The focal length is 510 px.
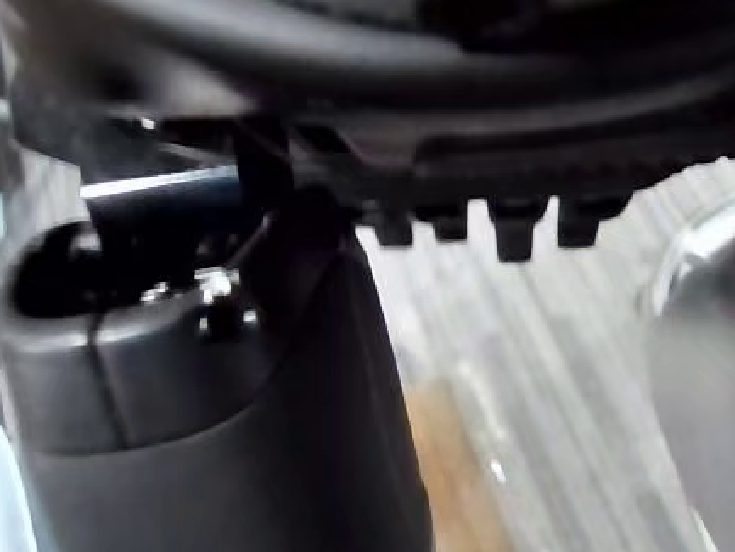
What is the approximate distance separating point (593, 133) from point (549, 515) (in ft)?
2.41

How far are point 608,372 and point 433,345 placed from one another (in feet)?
0.82

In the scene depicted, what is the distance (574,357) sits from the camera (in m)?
0.63

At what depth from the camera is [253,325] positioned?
56 mm

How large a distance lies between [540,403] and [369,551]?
654mm

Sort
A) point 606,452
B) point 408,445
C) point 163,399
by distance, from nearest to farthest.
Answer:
point 163,399, point 408,445, point 606,452

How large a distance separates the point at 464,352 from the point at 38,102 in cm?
70.1

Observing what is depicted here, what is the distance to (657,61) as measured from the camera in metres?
0.05

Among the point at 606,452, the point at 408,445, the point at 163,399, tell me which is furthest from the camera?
the point at 606,452

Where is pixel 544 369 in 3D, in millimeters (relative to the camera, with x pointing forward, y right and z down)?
(660, 234, 124)

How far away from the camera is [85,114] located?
0.06 meters

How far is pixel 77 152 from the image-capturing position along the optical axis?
0.214ft

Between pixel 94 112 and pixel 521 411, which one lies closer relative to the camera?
pixel 94 112

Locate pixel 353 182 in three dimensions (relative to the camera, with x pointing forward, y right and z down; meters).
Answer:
(0.073, -0.002, -0.013)

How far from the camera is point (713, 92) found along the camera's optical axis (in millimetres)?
54

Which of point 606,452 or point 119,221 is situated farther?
point 606,452

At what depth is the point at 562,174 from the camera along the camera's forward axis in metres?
0.07

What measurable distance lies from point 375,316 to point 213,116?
0.04 meters

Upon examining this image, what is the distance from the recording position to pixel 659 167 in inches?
2.75

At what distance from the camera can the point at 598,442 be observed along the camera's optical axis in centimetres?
62.6

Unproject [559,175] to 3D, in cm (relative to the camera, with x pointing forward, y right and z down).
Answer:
(7.1, 2.8, -1.4)

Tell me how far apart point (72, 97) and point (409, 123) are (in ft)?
0.13
